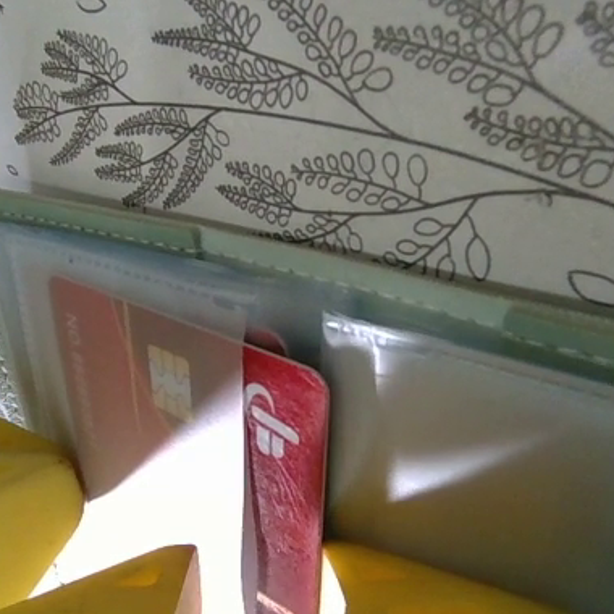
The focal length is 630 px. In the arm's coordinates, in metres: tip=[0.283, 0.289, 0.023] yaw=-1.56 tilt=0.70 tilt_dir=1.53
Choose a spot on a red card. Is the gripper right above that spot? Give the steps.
Red card: pixel (283, 446)
Going straight down, the gripper lands at: (272, 560)
Error right in the image ≈ 0.002 m
Error up in the image ≈ 0.021 m
Image right, in the arm's axes = (cos(yaw), sin(yaw)) = (cos(-1.56), sin(-1.56)) = (0.011, -1.000)
Image up, in the arm's axes = (-sin(yaw), cos(yaw)) = (1.000, 0.011)
Move = error right · image right + error up · image up = 0.002 · (0.011, -1.000) + 0.021 · (1.000, 0.011) = (0.021, -0.002) m
New position = tip + move = (0.283, 0.289) + (0.021, -0.002) = (0.304, 0.287) m
Distance to move = √(0.021² + (-0.002)²) = 0.021 m
Lined up (within 0.02 m)? 0.021 ≥ 0.02, so no
